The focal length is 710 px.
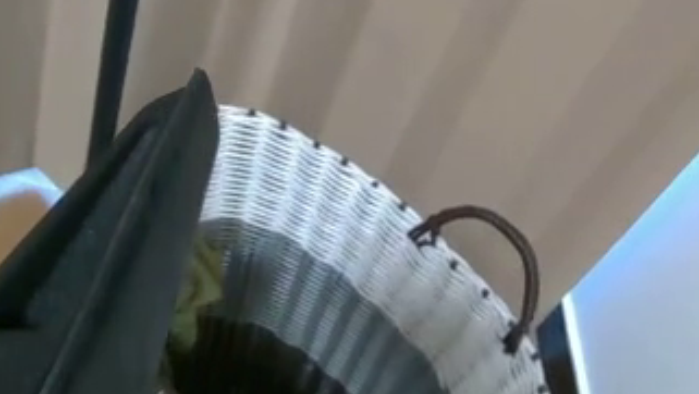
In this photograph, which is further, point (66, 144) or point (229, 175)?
point (66, 144)

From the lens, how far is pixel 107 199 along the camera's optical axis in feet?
0.463

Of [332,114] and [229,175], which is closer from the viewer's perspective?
[229,175]

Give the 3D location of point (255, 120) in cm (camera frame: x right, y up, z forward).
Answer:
(-8.9, 7.6, 70.2)

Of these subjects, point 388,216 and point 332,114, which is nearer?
point 388,216

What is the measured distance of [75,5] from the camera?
0.834 metres

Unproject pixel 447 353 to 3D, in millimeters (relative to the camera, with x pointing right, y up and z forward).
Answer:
(94, -146, 667)

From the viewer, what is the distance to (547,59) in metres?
0.917

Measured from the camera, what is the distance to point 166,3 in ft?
2.681

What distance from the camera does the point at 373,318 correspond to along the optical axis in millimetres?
745

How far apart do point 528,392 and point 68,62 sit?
67.2cm

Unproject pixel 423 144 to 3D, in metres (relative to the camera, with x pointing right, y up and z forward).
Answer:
(0.111, 0.077, 1.019)

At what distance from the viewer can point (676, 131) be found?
0.892 metres

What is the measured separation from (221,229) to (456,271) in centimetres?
28.3

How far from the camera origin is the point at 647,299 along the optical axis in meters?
0.964

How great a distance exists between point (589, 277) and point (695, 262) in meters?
0.229

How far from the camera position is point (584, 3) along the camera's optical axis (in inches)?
33.57

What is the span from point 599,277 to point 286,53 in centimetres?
58.2

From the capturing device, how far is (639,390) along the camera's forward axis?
95.1cm

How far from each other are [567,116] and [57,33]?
26.30 inches

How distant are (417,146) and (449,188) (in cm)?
10.9
